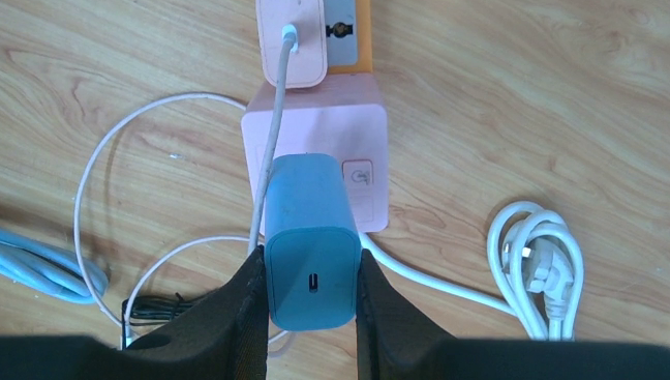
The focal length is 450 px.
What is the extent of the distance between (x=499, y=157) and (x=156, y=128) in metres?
0.215

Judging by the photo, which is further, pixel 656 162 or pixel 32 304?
pixel 32 304

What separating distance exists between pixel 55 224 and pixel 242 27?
189 mm

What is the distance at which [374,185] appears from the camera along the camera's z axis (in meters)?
0.191

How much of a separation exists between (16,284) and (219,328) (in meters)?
0.328

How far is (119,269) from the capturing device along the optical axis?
12.48 inches

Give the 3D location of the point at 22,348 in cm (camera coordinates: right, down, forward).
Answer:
(-2.4, 1.2, 3.4)

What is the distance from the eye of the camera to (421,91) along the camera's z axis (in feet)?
0.866

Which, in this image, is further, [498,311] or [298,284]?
[498,311]

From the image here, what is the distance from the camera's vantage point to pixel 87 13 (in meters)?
0.250

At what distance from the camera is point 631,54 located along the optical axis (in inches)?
9.96

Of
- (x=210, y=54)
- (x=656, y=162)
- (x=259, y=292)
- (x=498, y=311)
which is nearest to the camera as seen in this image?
(x=259, y=292)

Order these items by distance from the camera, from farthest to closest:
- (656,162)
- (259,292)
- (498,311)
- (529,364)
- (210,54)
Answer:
(498,311) → (656,162) → (210,54) → (259,292) → (529,364)

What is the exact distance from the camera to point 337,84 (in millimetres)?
207

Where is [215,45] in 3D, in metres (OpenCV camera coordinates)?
(-0.068, -0.083, 0.255)

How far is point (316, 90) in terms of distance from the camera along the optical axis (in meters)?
0.198

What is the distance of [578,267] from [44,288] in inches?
13.25

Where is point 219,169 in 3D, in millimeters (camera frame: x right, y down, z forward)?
(-74, -13, 285)

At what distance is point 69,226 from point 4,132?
0.234 ft

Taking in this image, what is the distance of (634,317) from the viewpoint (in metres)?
0.326

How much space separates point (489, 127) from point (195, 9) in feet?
0.605

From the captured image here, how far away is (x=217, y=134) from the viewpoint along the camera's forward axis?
27.6cm

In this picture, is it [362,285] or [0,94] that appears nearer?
[362,285]
